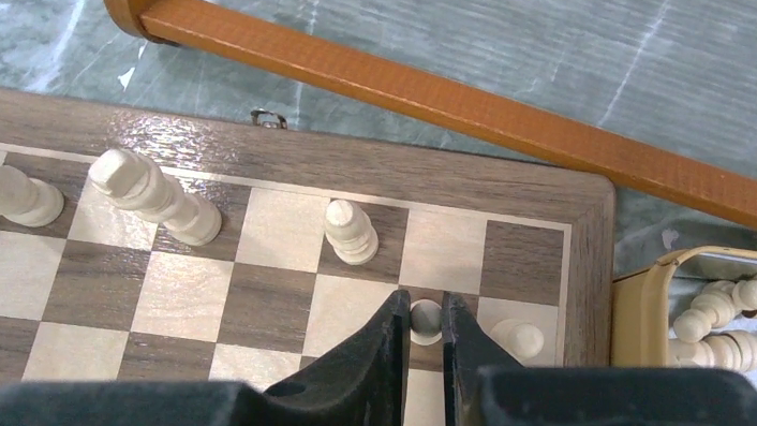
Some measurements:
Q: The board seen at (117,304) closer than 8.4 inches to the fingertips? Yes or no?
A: Yes.
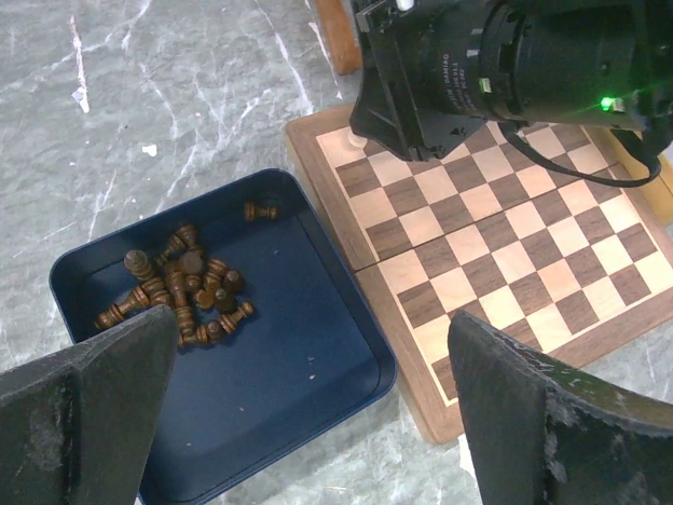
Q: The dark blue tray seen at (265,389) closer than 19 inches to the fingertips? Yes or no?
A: Yes.
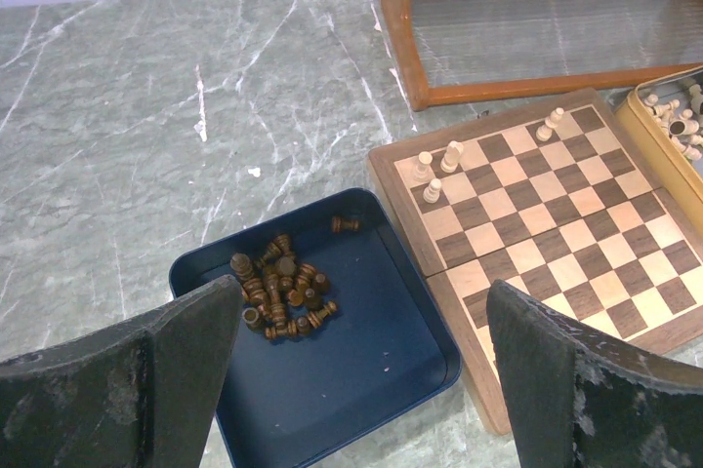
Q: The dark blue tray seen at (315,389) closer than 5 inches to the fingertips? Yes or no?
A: No.
